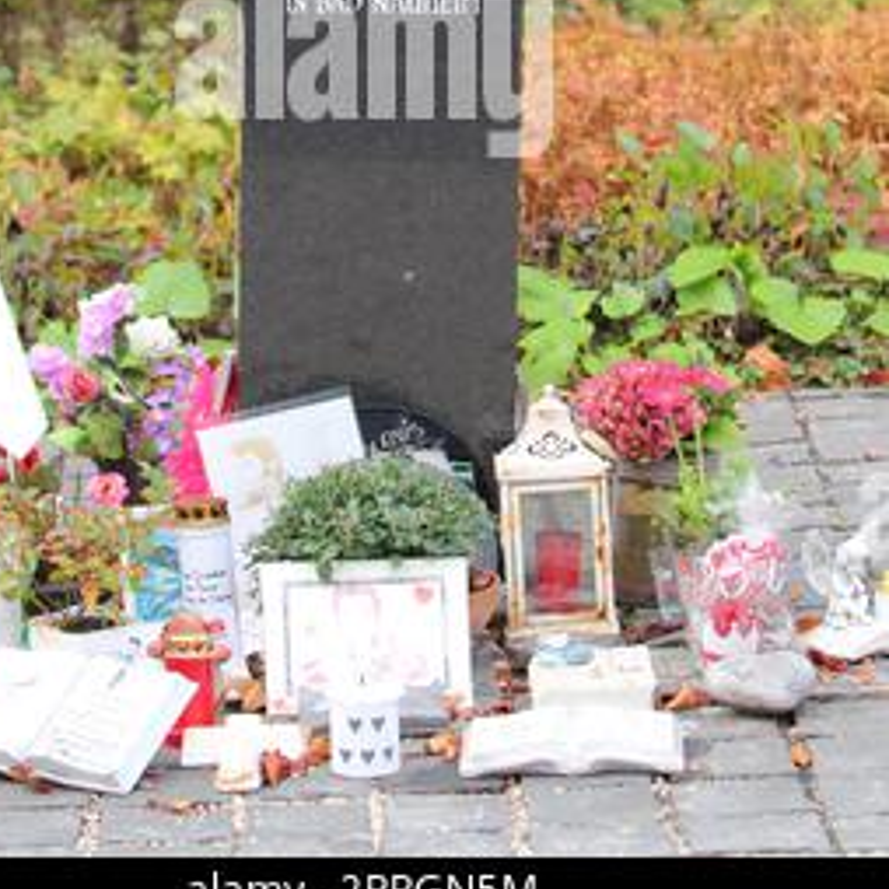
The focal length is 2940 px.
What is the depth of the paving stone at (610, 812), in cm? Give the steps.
Edge pixels: (527, 820), (666, 816)
True size ≈ 20.5 cm
Size in pixels = √((666 − 527)² + (820 − 816)²) = 139 px
Depth = focal length × true size / size in pixels = 2940 × 20.5 / 139 = 433.6 cm
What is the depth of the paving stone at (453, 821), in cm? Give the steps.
Edge pixels: (383, 824), (510, 824)
True size ≈ 18.6 cm
Size in pixels = 510 − 383 = 127 px
Depth = focal length × true size / size in pixels = 2940 × 18.6 / 127 = 430.6 cm
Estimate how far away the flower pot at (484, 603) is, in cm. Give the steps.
Edge pixels: (481, 569), (481, 635)
True size ≈ 11.6 cm
Size in pixels = 635 − 569 = 66 px
Depth = focal length × true size / size in pixels = 2940 × 11.6 / 66 = 516.7 cm
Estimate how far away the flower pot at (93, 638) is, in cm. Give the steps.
Edge pixels: (26, 634), (152, 640)
True size ≈ 21.1 cm
Size in pixels = √((152 − 26)² + (640 − 634)²) = 126 px
Depth = focal length × true size / size in pixels = 2940 × 21.1 / 126 = 492.3 cm
